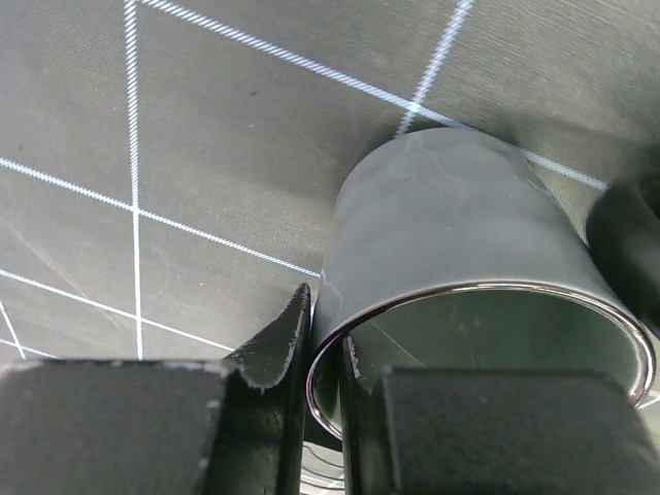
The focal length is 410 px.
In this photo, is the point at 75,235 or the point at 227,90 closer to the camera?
the point at 227,90

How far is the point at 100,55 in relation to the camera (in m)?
0.159

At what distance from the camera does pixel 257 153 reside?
17.7 cm

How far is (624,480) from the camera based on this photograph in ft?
0.095

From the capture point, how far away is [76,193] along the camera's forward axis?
212 millimetres

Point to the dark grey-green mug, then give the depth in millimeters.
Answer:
[454, 237], 99 millimeters

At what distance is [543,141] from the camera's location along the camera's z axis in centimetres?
15.1

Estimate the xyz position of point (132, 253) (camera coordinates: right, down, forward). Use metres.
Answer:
(-0.117, 0.004, 0.237)

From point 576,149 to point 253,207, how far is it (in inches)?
5.52

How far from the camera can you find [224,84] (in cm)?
15.8

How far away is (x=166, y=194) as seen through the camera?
20.1 cm

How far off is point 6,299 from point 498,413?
1.212 ft

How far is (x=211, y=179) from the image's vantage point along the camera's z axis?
0.191 m

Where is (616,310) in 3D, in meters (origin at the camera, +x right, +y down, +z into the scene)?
(0.065, 0.014, 0.091)

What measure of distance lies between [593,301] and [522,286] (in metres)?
0.018

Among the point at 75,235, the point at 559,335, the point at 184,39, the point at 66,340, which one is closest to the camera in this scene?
the point at 559,335

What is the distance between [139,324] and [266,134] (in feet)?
0.625

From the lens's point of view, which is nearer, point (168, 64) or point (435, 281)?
point (435, 281)
